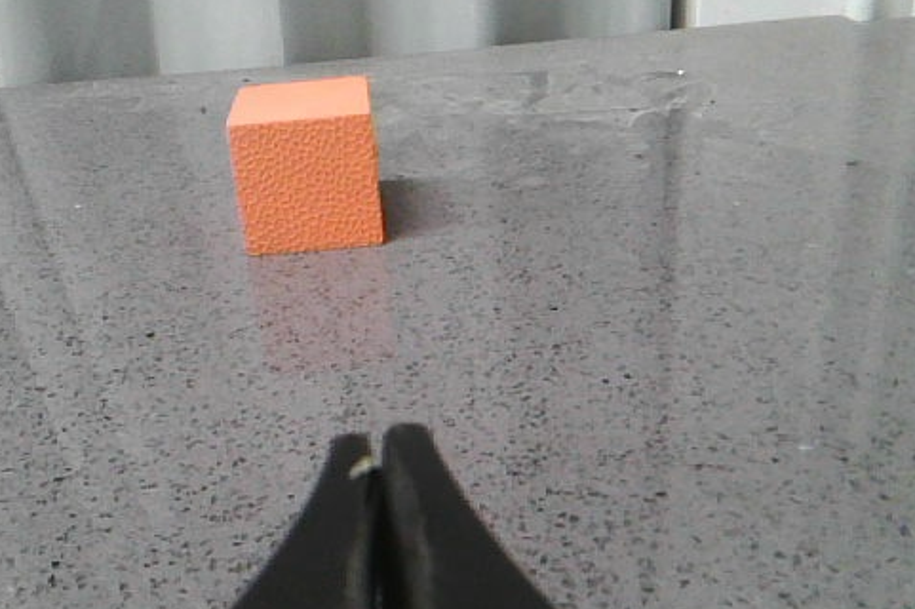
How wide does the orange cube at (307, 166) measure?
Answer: ~6.0 cm
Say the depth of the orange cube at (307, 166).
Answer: ~38.7 cm
